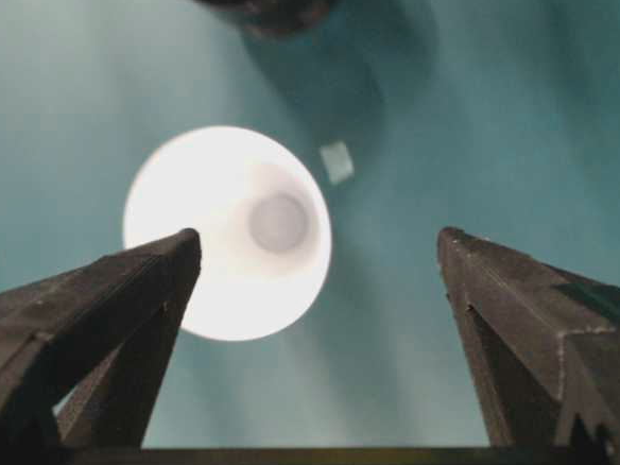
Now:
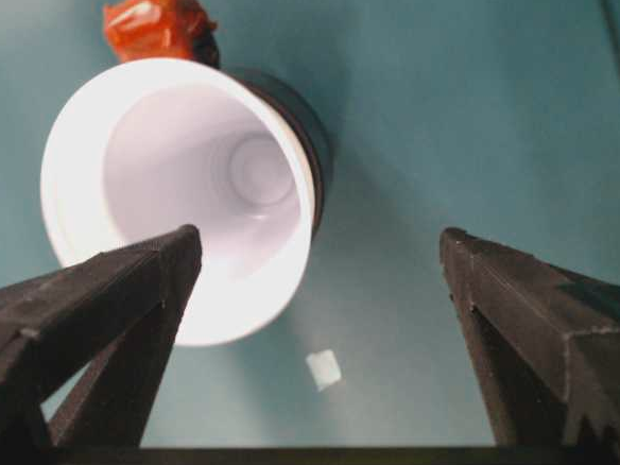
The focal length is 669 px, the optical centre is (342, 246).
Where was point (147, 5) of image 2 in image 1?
out of view
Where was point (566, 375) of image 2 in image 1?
on the gripper
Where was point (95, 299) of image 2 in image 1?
on the gripper
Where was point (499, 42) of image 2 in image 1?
out of view
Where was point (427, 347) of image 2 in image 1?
[432, 130]
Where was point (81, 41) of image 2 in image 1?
out of view
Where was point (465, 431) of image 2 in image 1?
[471, 221]
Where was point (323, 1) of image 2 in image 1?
out of view
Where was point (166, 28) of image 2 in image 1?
out of view
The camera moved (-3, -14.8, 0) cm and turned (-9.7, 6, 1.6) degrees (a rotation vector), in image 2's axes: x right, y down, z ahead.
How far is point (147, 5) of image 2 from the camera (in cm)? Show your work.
Same point in image 1: out of view, so can't triangulate
Depth ≈ 18.8 cm
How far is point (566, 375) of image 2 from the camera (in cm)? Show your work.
Same point in image 1: it moves with the camera, so can't triangulate
Depth ≈ 6.9 cm
